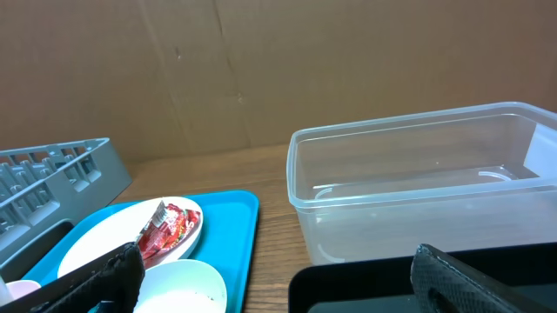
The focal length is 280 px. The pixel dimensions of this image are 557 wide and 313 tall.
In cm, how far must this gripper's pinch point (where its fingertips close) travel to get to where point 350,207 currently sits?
17.6

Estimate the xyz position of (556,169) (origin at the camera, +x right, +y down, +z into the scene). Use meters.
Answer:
(0.324, 0.016, 0.324)

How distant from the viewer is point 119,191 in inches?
22.23

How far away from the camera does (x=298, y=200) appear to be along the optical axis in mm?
270

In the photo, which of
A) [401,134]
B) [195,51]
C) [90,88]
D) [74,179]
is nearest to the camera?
[401,134]

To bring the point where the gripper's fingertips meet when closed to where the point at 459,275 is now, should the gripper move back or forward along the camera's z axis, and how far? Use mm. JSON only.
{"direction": "back", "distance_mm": 23}

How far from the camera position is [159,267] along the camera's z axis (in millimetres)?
290

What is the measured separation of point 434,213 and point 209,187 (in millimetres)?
380

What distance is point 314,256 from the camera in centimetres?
30.5

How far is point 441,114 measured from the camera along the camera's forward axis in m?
0.391

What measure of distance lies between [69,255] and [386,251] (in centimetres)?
40.3

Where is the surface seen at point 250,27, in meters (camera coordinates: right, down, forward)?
(-0.048, -0.241, 0.530)

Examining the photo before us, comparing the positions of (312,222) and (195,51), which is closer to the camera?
(312,222)

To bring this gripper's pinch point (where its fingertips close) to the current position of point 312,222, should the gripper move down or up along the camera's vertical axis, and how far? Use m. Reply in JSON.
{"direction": "down", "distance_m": 0.030}

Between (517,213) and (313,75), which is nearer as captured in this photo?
(517,213)

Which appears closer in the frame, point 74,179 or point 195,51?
point 74,179

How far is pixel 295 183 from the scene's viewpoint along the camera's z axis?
1.028ft

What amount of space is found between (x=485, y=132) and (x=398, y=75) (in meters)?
0.207

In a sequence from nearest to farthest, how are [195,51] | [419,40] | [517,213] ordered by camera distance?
[517,213] < [419,40] < [195,51]

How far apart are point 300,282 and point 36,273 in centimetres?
36.2

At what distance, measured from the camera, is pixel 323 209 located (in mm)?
261

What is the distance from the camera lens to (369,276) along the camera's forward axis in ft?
0.849

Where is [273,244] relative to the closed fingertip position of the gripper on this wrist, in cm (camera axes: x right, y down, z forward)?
(-0.3, 7.9, 26.5)

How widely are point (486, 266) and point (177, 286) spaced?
294mm

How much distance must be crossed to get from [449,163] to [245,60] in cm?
40.3

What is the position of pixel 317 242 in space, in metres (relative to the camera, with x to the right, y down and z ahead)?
(0.042, 0.090, 0.291)

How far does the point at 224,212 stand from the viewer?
438 millimetres
